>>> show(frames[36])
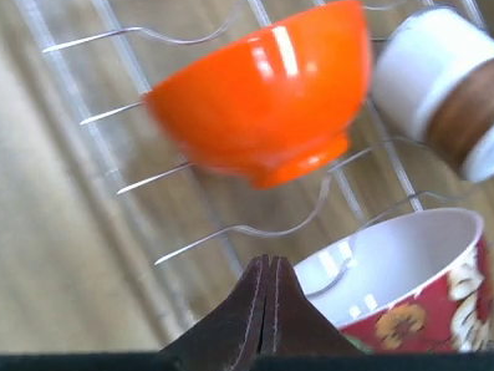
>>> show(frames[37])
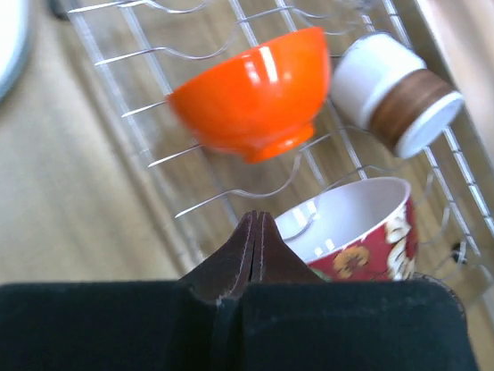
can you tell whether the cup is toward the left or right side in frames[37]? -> Right.
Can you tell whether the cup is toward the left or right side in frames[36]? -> Right.
